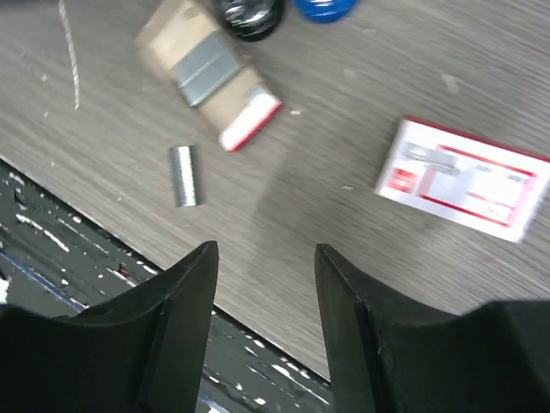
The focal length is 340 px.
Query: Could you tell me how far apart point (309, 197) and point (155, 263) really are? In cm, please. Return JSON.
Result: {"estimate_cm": 11.2}
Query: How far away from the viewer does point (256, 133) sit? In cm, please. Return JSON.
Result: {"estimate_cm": 19.1}
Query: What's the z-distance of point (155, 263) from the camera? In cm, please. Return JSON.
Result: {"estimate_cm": 22.3}
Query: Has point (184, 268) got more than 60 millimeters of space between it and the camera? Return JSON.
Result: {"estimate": true}
